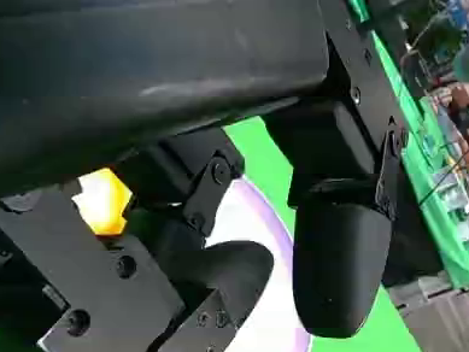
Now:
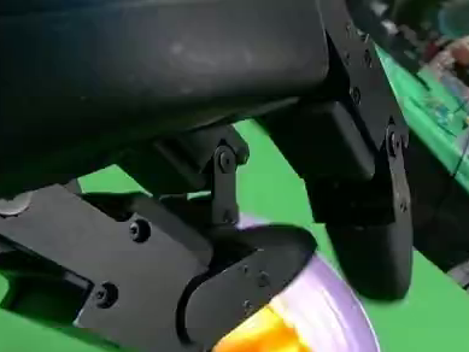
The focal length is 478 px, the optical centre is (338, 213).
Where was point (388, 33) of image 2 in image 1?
[406, 54]
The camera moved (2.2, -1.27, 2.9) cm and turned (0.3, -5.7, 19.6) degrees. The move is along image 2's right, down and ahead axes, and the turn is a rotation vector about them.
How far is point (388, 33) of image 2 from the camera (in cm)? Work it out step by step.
Same point in image 1: (406, 54)
Lens distortion: small
With the camera's turn undone = (406, 54) rotated by (-0.3, 5.7, -19.6) degrees = (396, 33)
Shift in x = 396 - 388 = 8 px, too small to triangulate
Estimated depth ≈ 129.1 cm
